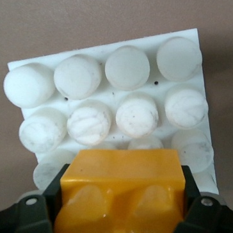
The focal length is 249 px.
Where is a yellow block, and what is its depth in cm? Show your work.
Pixel: (122, 182)
Endpoints: (61, 190), (184, 190)
Span in the image = 184 - 61 = 123 px
Physical span: about 5.9 cm
Depth = focal length * physical span / span in the image = 249 * 5.9 / 123 = 11.9 cm
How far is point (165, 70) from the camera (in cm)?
14.1
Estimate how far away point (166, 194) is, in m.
0.110
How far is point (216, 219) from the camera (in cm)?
10.0
